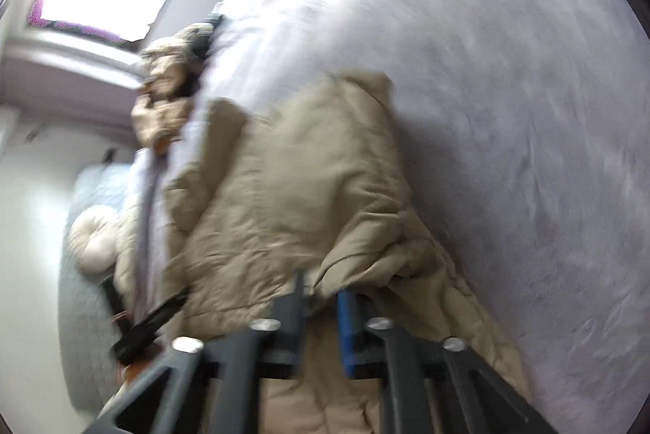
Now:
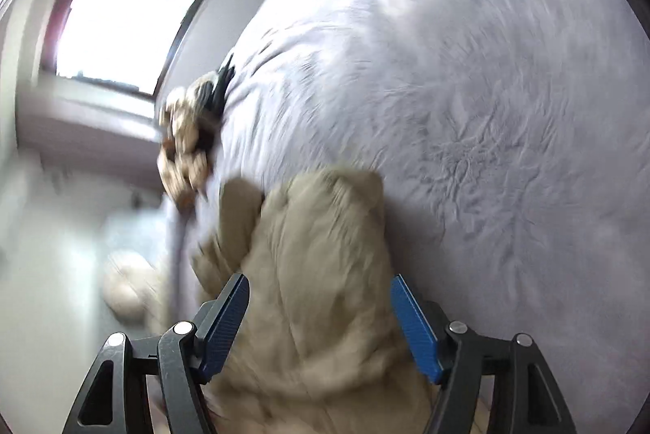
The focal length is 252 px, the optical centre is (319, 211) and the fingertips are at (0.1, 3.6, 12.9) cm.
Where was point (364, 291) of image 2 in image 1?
[373, 176]
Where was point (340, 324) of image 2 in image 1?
[333, 228]
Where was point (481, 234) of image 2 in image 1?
[495, 143]
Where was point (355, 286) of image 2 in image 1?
[362, 170]
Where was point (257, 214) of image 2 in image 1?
[238, 138]
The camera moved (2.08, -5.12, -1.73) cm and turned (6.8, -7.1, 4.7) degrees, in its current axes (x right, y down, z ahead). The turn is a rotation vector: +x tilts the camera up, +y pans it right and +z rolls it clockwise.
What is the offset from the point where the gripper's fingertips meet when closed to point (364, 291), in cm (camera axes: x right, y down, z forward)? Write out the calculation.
In image 1: (373, 176)
Lens distortion: small
Corrected for the turn = (373, 176) rotated by (-6.8, 7.1, -4.7) degrees = (404, 200)
Parallax in y = 200 - 291 = -91 px
Pixels from centre = 200 - 211 = -11 px
Depth = (focal length * move down - pixels from centre * move ahead) / parallax = (252 * (-5.12) - (-11) * (-1.73)) / (-91) = (-1290.24 - 19.03) / (-91) = -1309.27 / (-91) = 14.4 cm
Right of the camera ≈ 2.7 cm
Down from the camera ≈ 4.7 cm
Offset = (right, down, depth) - fingertips = (2.7, 4.7, 14.4) - (0.1, 3.6, 12.9) = (2.6, 1.1, 1.5) cm
Between the fingers? maybe
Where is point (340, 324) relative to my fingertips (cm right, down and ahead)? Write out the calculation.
In image 1: (333, 228)
Lens distortion: too large to triangulate
Depth ≈ 15.7 cm
Right of the camera ≈ 1.3 cm
Down from the camera ≈ 7.5 cm
Offset = (right, down, depth) - fingertips = (1.3, 7.5, 15.7) - (0.1, 3.6, 12.9) = (1.2, 3.9, 2.8) cm
Between the fingers? no
